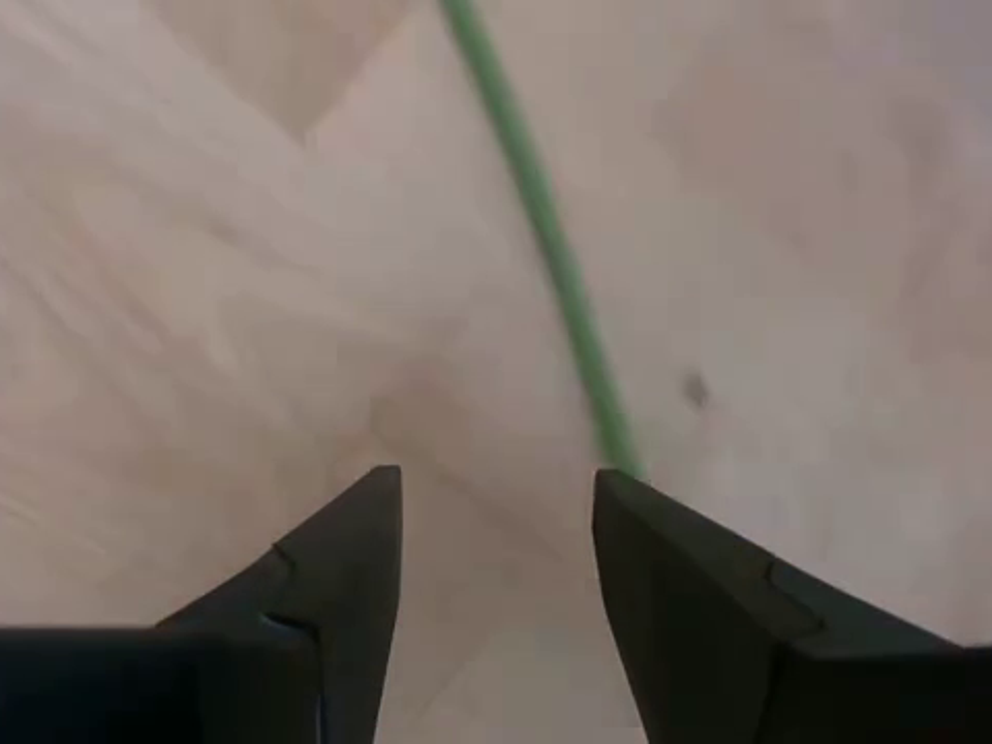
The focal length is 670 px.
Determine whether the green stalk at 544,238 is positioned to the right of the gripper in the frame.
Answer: yes
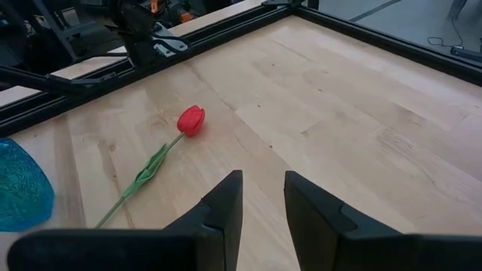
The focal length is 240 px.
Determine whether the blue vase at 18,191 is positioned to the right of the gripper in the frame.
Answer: no
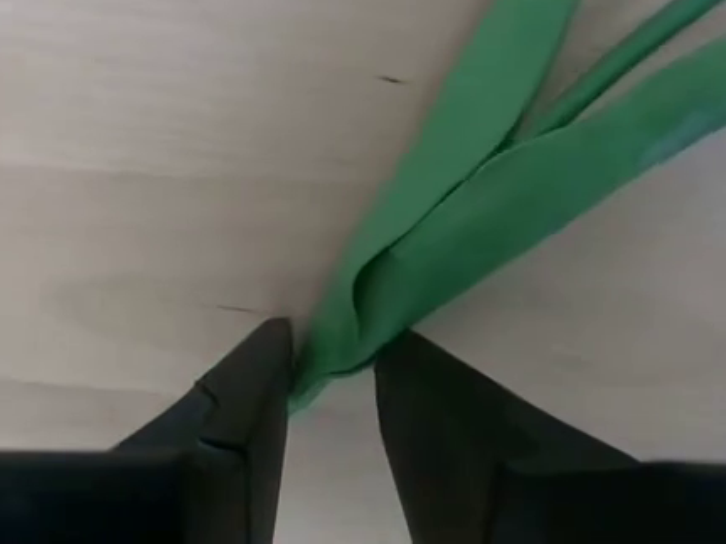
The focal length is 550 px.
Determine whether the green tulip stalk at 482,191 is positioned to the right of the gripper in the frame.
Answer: yes
